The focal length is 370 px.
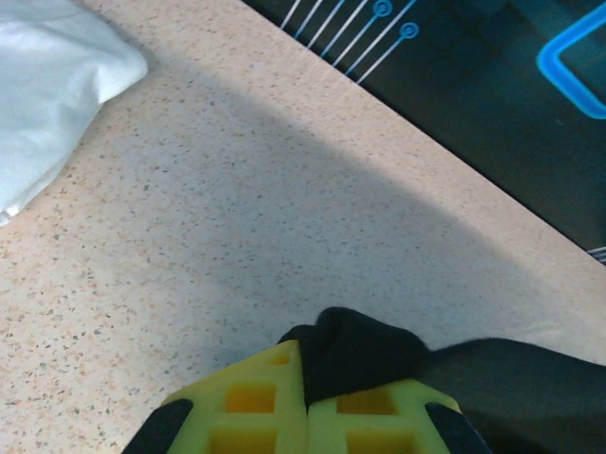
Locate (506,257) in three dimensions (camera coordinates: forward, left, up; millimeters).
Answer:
(495, -275, -42)

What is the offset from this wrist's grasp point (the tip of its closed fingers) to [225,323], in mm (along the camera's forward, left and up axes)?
(190, 61, -40)

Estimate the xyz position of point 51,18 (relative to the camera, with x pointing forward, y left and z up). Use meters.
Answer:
(0.241, 0.166, 0.138)

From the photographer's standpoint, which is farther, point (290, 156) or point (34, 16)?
point (290, 156)

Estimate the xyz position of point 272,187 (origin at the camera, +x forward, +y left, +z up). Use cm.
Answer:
(34.2, 2.8, 3.6)

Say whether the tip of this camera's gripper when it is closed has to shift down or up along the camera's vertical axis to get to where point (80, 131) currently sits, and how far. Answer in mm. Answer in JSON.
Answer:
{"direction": "up", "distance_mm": 97}

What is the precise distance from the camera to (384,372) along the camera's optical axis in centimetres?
7.3

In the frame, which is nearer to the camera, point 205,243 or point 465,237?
point 205,243

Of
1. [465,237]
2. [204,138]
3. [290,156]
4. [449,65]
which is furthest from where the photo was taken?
[465,237]

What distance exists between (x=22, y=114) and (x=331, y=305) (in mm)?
265

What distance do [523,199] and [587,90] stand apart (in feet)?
0.64

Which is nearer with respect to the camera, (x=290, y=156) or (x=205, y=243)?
(x=205, y=243)

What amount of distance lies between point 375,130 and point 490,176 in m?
0.21

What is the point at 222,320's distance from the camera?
28.3cm

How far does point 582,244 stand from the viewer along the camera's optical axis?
0.60 metres

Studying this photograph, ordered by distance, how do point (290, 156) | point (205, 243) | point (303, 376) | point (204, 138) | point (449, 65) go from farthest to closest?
point (449, 65) → point (290, 156) → point (204, 138) → point (205, 243) → point (303, 376)

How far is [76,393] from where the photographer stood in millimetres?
225

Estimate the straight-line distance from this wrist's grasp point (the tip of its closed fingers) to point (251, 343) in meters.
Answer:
0.21

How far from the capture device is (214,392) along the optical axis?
2.59 inches

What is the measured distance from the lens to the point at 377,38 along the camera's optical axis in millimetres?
398

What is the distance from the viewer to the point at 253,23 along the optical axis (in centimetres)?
39.2

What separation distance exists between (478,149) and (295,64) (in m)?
0.27

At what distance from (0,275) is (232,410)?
9.07 inches

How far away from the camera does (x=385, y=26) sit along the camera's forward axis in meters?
0.39

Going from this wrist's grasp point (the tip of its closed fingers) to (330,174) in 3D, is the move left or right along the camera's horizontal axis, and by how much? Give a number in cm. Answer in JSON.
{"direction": "right", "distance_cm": 2.8}

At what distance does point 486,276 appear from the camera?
46.1 cm

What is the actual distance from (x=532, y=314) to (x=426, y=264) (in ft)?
0.65
